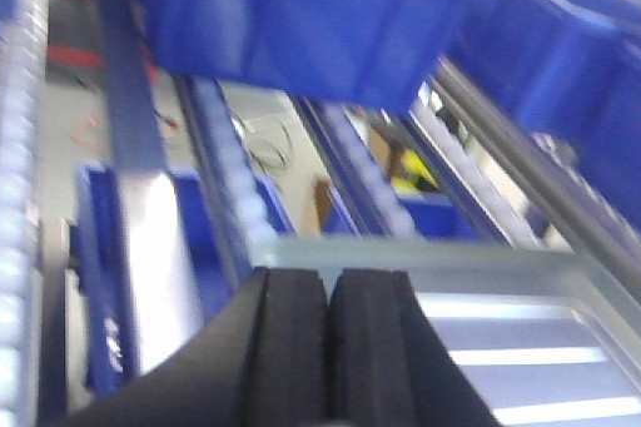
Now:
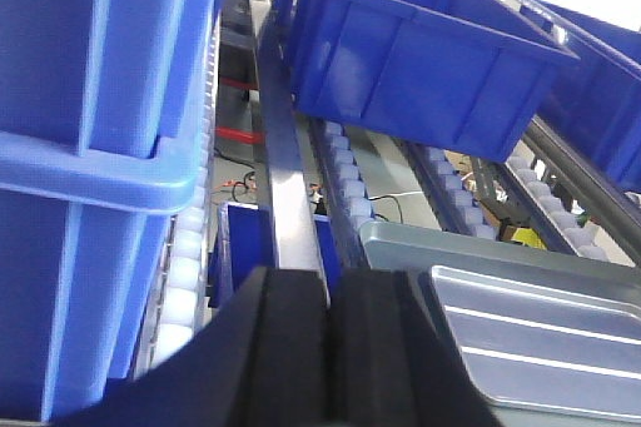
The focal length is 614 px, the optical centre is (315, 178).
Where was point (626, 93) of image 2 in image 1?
[538, 26]
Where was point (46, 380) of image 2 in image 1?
out of view
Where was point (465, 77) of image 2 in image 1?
[365, 16]
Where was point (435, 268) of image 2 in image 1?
hidden
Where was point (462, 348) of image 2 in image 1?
hidden
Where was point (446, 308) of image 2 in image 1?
hidden
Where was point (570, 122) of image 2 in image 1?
[473, 57]
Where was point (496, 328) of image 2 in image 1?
hidden
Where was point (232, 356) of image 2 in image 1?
on the gripper
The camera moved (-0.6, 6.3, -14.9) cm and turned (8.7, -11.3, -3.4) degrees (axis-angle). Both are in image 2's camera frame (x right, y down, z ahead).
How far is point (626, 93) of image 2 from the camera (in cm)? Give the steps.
Same point in image 1: (538, 26)
Lens distortion: small
With the camera's turn undone = (538, 26) rotated by (-8.7, 11.3, 3.4) degrees = (687, 130)
Shift in x = 687 − 626 = 61 px
Pixels from centre = 687 − 315 = 372 px
Depth = (focal length × move right − pixels from centre × move ahead) / shift = (614 × (-0.6) − 372 × (-14.9)) / 61 = (-368.4 − (-5542.8)) / 61 = 5174.4 / 61 = 84.8 cm
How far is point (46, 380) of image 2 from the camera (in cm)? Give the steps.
Same point in image 1: out of view, so can't triangulate
Depth ≈ 27.6 cm
